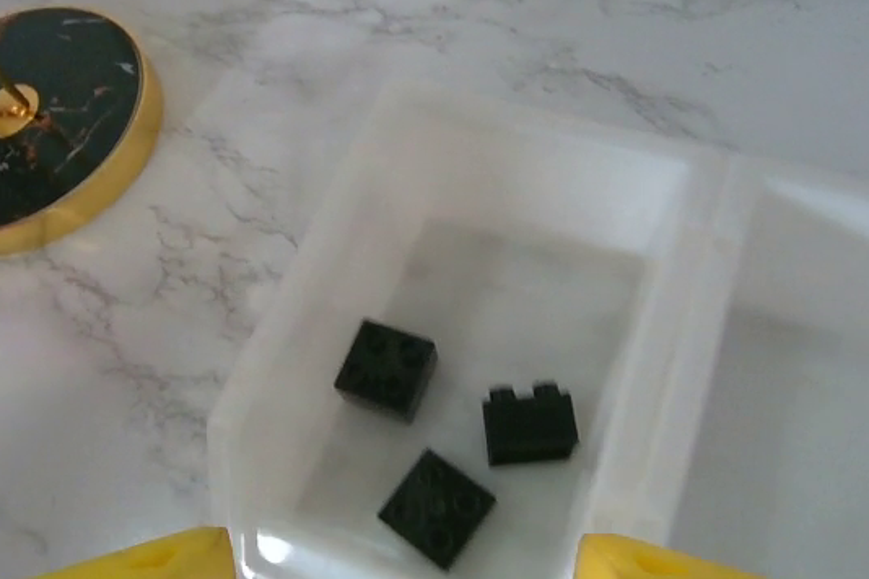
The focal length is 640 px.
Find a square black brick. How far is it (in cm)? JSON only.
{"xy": [529, 430], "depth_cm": 22.3}
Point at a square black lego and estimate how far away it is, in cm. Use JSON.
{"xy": [436, 508], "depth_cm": 23.0}
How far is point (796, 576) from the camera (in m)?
0.222
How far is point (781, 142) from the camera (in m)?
0.292
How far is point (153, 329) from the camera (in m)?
0.298
